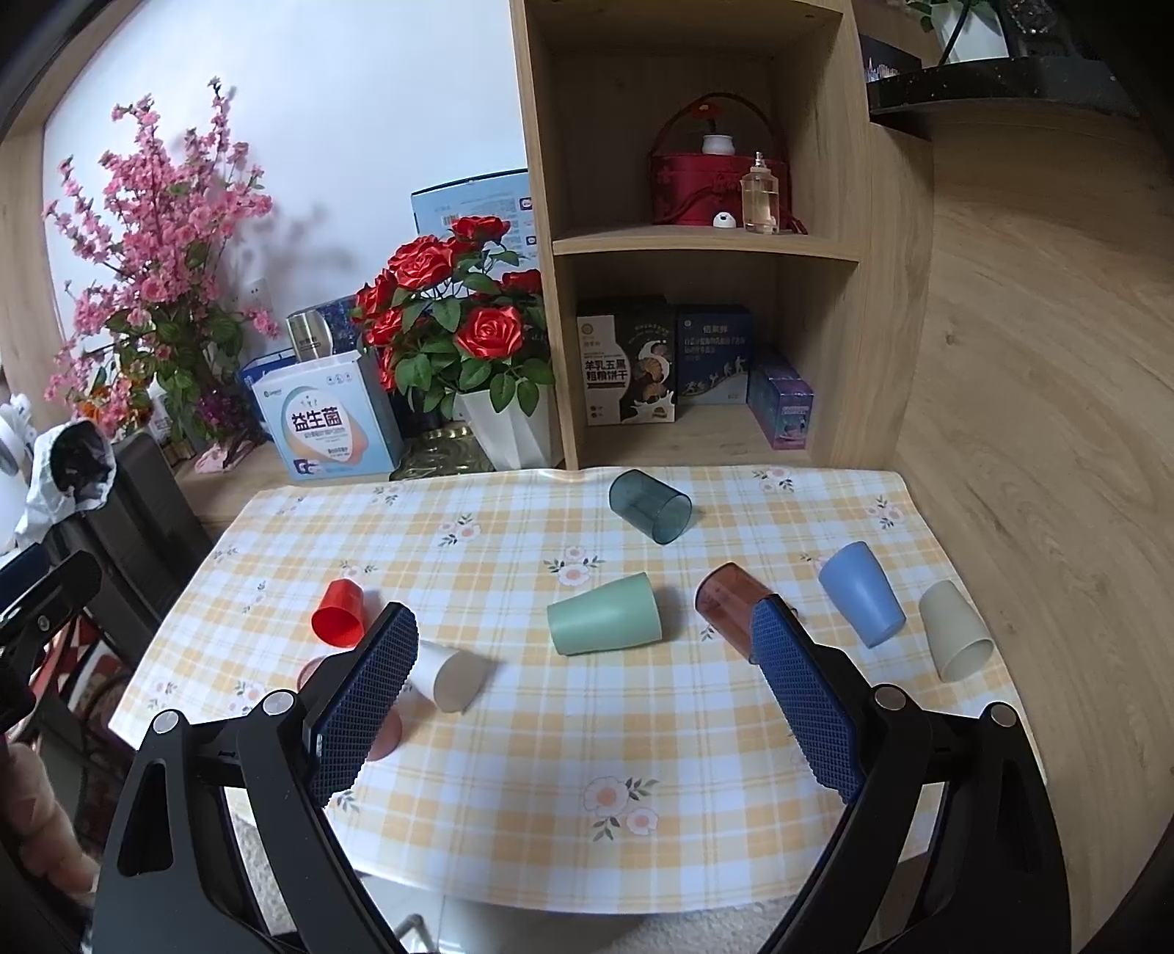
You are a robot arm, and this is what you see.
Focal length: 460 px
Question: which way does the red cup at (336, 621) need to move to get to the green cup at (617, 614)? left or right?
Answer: Right

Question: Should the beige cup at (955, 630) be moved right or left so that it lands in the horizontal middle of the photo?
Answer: Left

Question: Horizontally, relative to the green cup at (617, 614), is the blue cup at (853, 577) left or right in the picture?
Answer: Right

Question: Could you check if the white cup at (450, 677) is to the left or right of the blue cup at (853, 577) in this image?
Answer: Left

